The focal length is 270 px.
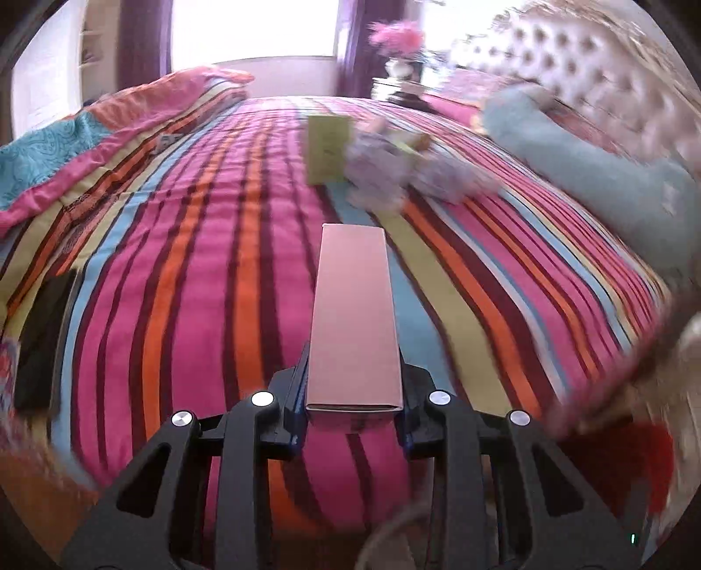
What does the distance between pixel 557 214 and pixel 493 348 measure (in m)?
0.38

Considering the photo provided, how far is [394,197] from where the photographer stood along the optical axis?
26.8 centimetres

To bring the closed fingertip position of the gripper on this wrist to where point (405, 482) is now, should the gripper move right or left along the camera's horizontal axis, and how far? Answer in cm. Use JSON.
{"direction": "right", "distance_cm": 2.9}

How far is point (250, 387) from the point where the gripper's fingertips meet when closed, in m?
0.06

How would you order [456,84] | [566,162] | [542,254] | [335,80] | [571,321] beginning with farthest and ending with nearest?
[335,80] > [456,84] > [566,162] > [542,254] > [571,321]

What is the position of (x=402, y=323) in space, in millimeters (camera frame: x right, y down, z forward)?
(34, 25, 172)

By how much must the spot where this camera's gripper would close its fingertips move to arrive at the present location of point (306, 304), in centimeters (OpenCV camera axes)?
(-2.9, -2.2, 4.5)

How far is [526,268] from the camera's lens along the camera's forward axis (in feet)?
0.77

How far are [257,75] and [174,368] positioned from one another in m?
2.81

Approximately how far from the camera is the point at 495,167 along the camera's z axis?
510 mm

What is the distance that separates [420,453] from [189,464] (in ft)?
0.20

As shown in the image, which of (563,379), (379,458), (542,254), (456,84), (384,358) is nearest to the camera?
(384,358)

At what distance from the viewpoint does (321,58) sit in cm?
192.5

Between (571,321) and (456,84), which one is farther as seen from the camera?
(456,84)

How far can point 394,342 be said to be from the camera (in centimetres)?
9.1

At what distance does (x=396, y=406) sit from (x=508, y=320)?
151 mm

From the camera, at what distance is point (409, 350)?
0.516 feet

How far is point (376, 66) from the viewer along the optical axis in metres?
1.91

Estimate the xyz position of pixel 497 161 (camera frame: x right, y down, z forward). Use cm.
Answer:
(37.4, -31.4, 55.8)

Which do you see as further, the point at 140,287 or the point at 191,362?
the point at 140,287

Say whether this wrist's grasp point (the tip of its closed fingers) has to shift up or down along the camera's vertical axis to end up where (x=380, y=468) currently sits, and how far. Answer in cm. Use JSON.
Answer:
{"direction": "down", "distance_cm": 6.0}

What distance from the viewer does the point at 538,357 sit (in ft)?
0.53

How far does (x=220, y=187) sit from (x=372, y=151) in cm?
18.6

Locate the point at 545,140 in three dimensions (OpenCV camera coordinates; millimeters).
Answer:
(579, -429, 555)

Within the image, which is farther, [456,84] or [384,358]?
[456,84]

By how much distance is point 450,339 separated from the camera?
0.17 m

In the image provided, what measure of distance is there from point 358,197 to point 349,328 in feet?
0.68
